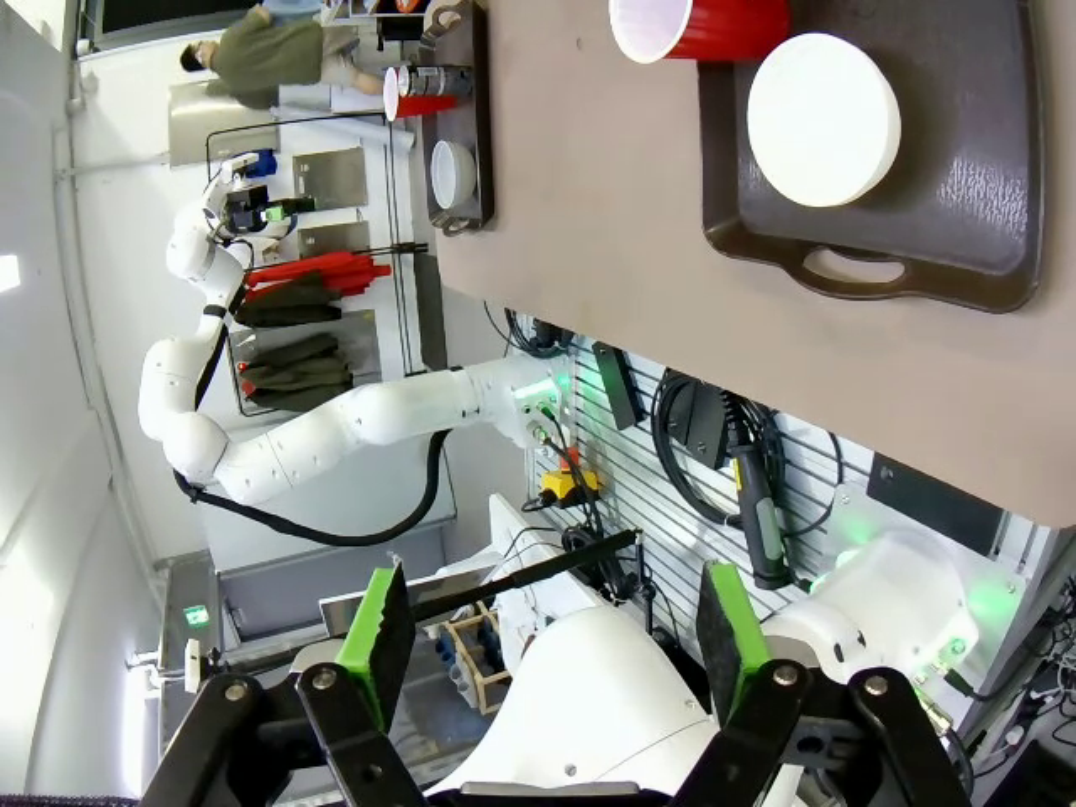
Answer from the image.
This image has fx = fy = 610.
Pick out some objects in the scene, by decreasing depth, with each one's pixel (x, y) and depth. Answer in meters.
- green exit sign: [195, 616], 3.679 m
- white bowl: [453, 172], 0.949 m
- red plastic cup: [397, 106], 0.910 m
- brown plastic tray: [464, 42], 0.875 m
- metal can: [421, 79], 0.850 m
- white bowl: [824, 121], 0.310 m
- brown plastic tray: [959, 205], 0.294 m

